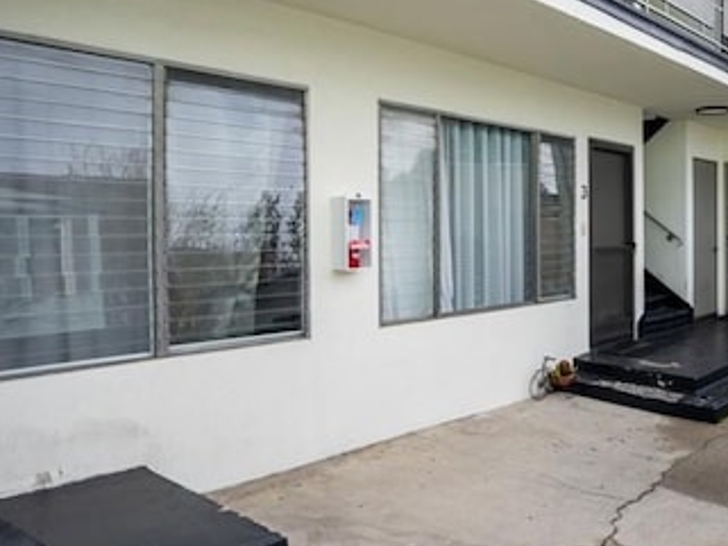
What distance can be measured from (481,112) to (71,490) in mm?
4076

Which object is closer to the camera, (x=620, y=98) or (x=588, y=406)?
(x=588, y=406)

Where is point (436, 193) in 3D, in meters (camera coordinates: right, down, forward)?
(0.63, -0.66, 5.57)

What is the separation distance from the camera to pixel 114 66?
13.3 ft

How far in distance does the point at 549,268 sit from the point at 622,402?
1514 millimetres

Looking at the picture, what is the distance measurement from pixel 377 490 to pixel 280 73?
2780mm

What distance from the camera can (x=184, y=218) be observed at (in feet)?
14.3

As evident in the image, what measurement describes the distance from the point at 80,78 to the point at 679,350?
19.7 feet

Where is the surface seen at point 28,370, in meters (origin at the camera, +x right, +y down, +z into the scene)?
(-1.63, 0.48, 3.85)

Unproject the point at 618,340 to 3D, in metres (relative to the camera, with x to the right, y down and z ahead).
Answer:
(2.92, 0.80, 7.30)

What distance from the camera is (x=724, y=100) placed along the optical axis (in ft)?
22.8

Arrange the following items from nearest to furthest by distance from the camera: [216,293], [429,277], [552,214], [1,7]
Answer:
[1,7]
[216,293]
[429,277]
[552,214]

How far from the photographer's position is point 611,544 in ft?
11.0

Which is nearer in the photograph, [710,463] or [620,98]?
[710,463]

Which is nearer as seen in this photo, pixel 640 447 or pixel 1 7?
pixel 1 7

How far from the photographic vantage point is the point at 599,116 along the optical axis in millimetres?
6977

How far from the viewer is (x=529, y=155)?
634cm

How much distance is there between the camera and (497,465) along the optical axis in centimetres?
460

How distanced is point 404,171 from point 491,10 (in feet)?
4.73

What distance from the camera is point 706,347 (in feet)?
22.5

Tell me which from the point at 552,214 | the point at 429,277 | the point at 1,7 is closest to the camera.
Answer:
the point at 1,7

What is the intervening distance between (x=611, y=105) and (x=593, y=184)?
37.9 inches

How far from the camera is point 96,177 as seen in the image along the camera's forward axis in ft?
13.3
